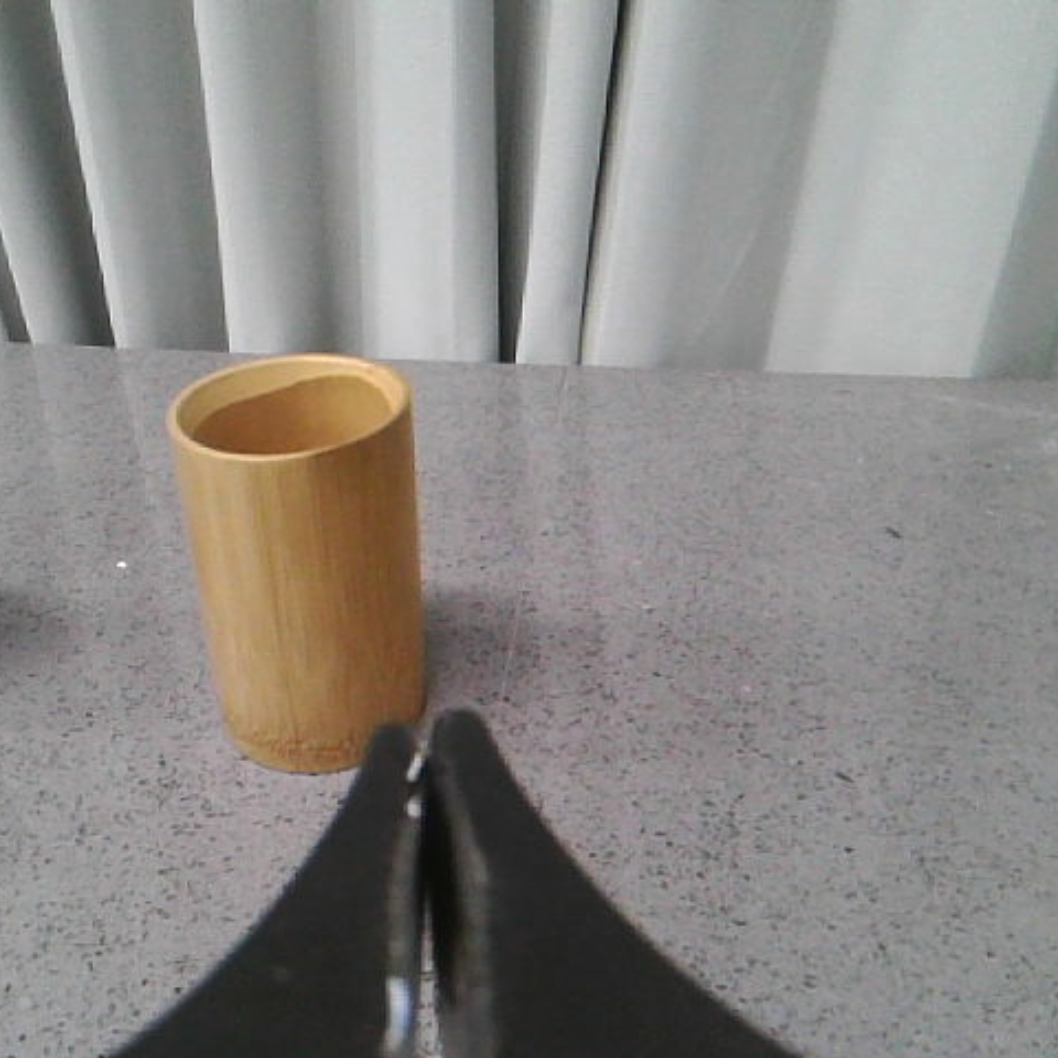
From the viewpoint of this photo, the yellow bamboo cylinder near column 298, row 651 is 36cm away.
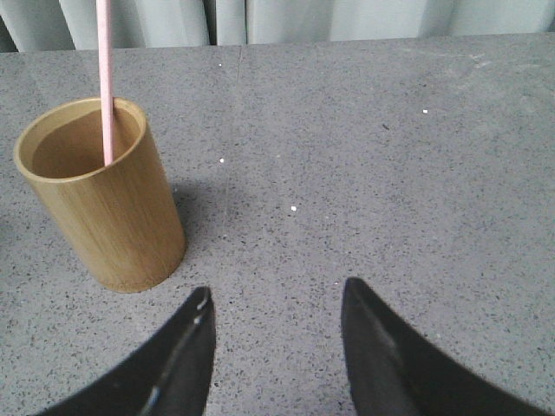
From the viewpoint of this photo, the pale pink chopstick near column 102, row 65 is 28cm away.
